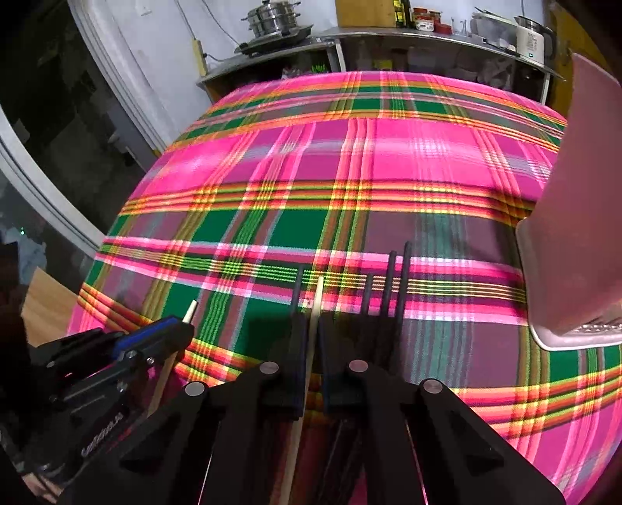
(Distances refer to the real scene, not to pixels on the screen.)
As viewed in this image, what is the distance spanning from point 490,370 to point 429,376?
37 mm

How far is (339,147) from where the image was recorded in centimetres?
20.8

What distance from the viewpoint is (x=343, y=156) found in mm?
199

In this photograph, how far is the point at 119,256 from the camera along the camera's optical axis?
21.8 centimetres

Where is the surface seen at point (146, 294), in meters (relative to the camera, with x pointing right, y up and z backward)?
(-0.147, -0.030, -0.177)

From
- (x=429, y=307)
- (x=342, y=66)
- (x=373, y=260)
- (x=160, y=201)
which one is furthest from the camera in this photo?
(x=342, y=66)

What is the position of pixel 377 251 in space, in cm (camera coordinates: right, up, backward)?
(4.2, 0.6, -14.5)

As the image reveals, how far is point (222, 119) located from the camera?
13.12 inches

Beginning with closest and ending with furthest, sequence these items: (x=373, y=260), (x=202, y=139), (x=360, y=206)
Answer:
(x=373, y=260) < (x=360, y=206) < (x=202, y=139)

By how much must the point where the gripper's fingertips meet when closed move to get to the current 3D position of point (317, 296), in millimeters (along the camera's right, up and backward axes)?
(3, 16, -9)

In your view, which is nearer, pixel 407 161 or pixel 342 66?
pixel 407 161

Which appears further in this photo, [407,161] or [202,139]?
[202,139]

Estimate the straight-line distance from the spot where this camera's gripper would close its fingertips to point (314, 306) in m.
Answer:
0.012

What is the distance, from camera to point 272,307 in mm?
145

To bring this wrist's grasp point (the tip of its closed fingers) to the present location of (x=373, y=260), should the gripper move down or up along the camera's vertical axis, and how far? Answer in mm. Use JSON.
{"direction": "up", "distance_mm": 37}

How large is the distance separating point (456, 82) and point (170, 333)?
0.523m

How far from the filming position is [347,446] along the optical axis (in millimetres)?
94

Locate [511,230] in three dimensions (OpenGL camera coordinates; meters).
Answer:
(0.146, 0.023, -0.126)

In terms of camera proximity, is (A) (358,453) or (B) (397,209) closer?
(A) (358,453)

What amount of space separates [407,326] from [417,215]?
0.078m

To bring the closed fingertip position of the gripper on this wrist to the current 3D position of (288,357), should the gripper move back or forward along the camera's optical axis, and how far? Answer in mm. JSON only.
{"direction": "back", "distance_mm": 45}

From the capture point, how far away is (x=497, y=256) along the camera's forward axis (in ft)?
0.396

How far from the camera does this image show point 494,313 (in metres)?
0.105

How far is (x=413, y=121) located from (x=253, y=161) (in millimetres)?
178

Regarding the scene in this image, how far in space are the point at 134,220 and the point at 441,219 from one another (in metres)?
0.333

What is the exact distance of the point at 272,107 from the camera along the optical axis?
1.001 ft

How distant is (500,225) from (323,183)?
0.143 m
